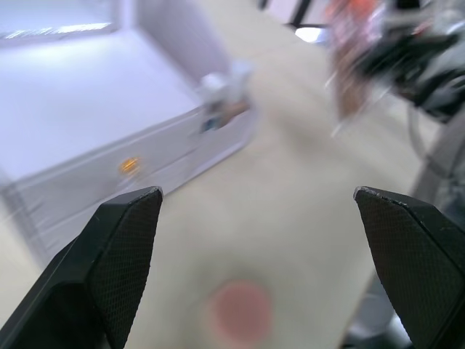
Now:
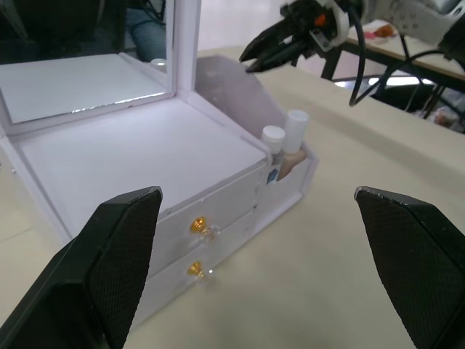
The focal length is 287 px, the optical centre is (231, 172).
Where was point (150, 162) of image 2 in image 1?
[81, 102]
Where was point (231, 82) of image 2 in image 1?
[179, 22]
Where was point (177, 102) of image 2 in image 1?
[116, 39]
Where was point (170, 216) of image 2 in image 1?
[97, 156]
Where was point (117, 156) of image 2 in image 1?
[45, 93]
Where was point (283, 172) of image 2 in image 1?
[222, 122]
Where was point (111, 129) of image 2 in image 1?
[39, 62]
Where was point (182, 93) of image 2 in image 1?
[121, 29]
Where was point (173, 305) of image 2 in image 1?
hidden
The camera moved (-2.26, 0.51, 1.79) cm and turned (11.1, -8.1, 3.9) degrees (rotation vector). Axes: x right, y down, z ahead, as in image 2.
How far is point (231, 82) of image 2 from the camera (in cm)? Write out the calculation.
In image 1: (179, 22)
Lens distortion: small
With the camera's turn undone = (179, 22) rotated by (-11.1, 8.1, -3.9) degrees = (215, 91)
Disparity in x = 215 - 231 = -16 px
Pixels from centre = 215 - 231 = -16 px
Depth = (focal length · move right - pixels from centre · move ahead) / disparity = (287 · (-2.26) - (-16) · 1.79) / (-16) = (-648.62 - (-28.64)) / (-16) = -619.98 / (-16) = 38.7 cm
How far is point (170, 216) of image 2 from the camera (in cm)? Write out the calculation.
In image 1: (97, 156)
Lens distortion: small
With the camera's turn undone = (97, 156) rotated by (-11.1, 8.1, -3.9) degrees = (144, 219)
Disparity in x = 144 - 170 = -26 px
Pixels from centre = 144 - 231 = -87 px
Depth = (focal length · move right - pixels from centre · move ahead) / disparity = (287 · (-2.26) - (-87) · 1.79) / (-26) = (-648.62 - (-155.73)) / (-26) = -492.89 / (-26) = 19.0 cm
